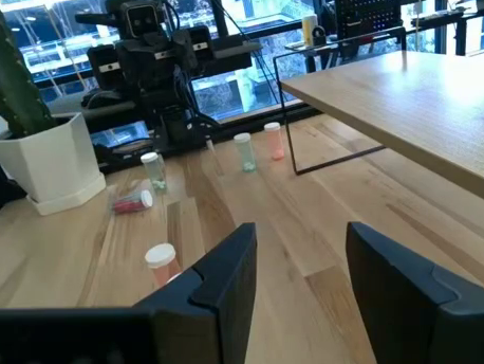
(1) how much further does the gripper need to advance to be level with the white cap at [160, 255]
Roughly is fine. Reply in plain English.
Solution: About 165mm along the axis.
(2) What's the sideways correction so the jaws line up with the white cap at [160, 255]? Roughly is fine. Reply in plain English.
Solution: 113mm left, approximately.
